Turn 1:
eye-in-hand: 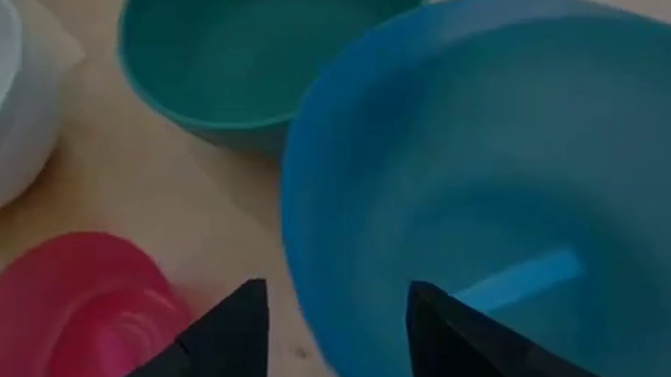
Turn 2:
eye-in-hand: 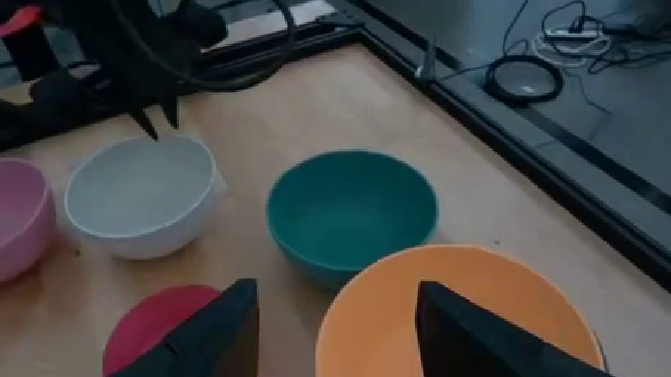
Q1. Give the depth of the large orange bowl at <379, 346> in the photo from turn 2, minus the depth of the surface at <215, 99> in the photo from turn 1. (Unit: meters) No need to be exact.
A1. 0.08 m

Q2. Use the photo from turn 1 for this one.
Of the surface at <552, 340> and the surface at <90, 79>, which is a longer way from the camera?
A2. the surface at <90, 79>

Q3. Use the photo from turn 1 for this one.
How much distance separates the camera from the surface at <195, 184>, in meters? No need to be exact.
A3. about 0.27 m

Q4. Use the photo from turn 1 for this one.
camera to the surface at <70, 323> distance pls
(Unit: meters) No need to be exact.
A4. about 0.24 m

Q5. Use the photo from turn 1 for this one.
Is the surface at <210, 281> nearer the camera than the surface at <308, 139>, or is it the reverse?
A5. the surface at <308, 139>

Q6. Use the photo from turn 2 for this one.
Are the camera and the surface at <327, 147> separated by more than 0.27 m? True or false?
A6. true

